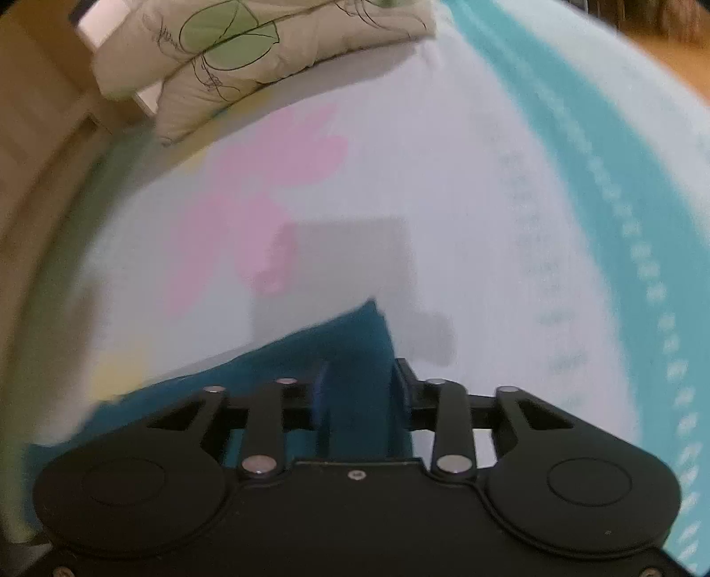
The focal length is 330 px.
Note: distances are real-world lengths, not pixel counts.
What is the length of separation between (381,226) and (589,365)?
0.16 m

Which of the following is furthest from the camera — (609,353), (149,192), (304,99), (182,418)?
(149,192)

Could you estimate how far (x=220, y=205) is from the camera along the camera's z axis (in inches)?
12.68

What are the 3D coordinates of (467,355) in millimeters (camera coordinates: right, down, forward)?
(59, 30, 172)

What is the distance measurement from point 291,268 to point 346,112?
193 mm

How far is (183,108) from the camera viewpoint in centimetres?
46.6

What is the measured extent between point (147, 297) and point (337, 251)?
0.745 ft

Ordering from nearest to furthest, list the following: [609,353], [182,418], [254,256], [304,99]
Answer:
[182,418], [609,353], [254,256], [304,99]

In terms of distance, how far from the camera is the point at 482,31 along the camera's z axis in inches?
12.57

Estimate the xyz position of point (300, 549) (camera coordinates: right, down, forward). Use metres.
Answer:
(-0.009, 0.037, 0.039)

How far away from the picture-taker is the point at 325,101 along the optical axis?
0.34 meters

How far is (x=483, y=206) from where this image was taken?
0.21 m

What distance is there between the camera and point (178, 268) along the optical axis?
12.03 inches

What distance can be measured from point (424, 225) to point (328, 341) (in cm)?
10.1

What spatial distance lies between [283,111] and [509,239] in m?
0.33

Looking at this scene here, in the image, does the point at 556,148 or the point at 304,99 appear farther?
the point at 304,99

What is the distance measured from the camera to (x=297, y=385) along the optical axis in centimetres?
9.8

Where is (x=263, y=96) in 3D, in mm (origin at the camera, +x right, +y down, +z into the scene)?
(-146, -308, 424)

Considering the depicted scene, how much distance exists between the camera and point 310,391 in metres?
0.10

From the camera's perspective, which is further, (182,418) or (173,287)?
(173,287)

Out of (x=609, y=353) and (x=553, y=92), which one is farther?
(x=553, y=92)

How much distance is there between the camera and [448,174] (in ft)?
0.75

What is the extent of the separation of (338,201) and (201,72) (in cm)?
41.3
